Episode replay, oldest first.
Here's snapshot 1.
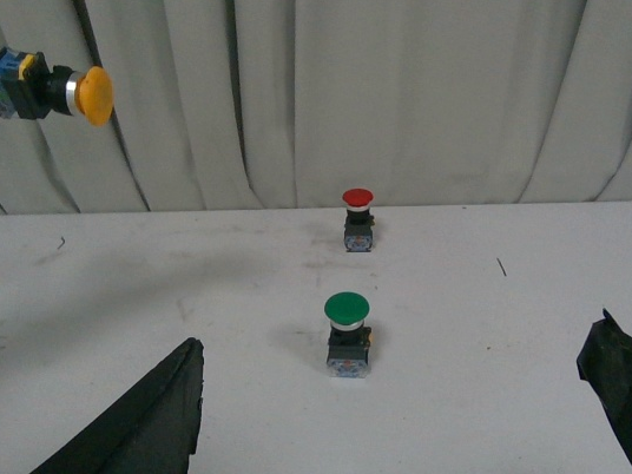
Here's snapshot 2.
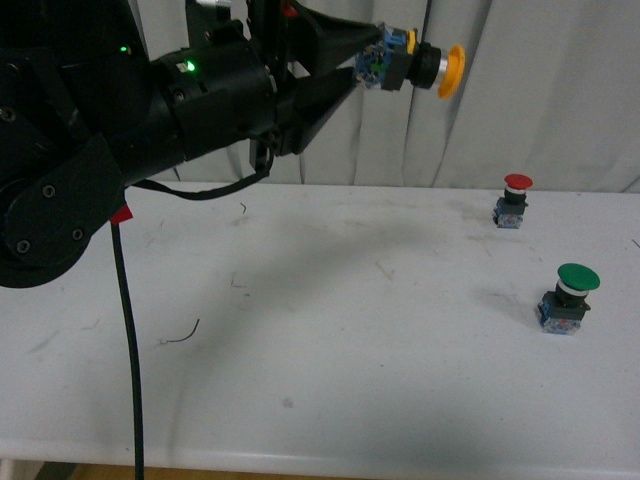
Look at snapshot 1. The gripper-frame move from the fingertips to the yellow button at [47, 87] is 7.3 in to the left, 0.2 in up and 8.4 in forward.
